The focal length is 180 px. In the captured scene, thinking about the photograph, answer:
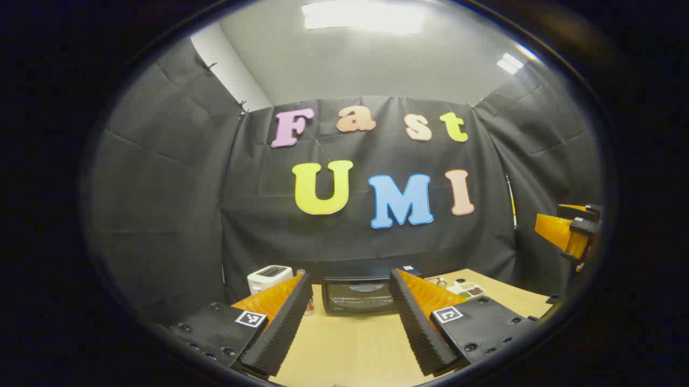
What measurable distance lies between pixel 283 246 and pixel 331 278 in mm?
451

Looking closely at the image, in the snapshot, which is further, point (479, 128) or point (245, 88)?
point (245, 88)

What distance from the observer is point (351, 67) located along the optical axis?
152.2cm

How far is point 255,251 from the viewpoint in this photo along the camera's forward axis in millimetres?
864

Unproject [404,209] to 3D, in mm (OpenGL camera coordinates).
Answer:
(320, -74, -882)

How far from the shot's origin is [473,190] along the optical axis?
2.861 feet

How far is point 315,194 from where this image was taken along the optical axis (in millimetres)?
924

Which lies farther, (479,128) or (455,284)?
(479,128)

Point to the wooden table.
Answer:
(350,349)

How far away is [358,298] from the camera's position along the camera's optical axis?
1.654 ft

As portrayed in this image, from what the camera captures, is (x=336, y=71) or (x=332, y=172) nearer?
(x=332, y=172)

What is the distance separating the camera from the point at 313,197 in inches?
36.05

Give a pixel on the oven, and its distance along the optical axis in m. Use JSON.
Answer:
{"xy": [360, 296], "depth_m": 0.504}

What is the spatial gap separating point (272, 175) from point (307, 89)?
1745 millimetres

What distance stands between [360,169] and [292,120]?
651 mm

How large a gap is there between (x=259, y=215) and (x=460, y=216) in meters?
1.176

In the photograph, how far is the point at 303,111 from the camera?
1.083 meters

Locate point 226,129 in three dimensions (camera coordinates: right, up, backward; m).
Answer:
(-0.862, 0.565, -0.950)

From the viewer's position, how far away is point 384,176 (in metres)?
0.930
